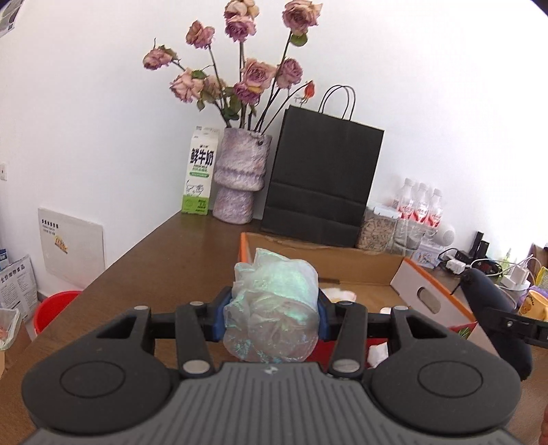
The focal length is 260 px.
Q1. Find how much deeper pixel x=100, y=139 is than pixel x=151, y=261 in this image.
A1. 0.300 meters

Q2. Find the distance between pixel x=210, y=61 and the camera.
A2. 0.625 meters

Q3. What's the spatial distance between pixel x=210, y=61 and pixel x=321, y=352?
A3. 0.772 meters

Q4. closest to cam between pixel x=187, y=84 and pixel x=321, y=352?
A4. Pixel x=321, y=352

